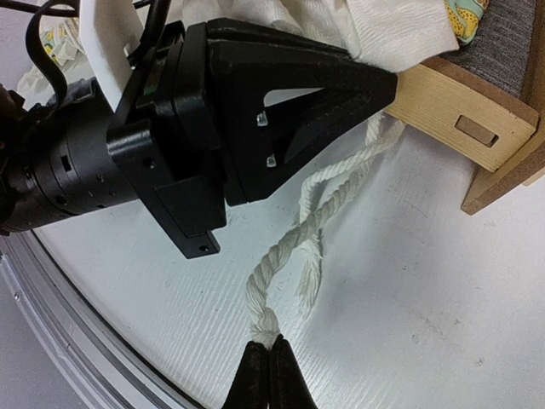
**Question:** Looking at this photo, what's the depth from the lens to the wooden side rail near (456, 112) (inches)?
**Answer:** About 4.5 inches.

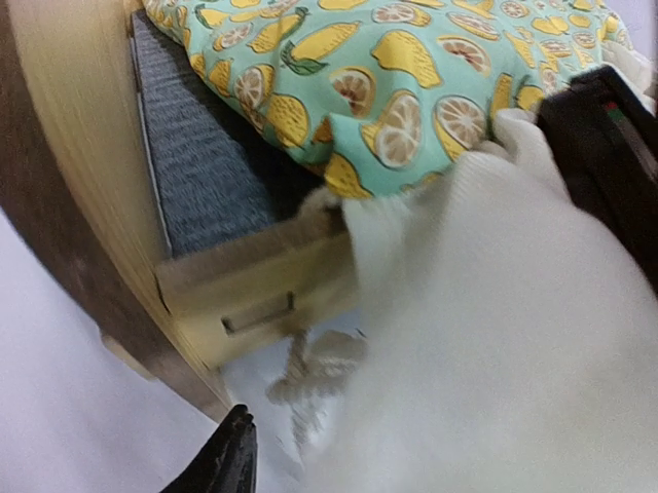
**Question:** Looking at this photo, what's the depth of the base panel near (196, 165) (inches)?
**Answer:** About 5.1 inches.

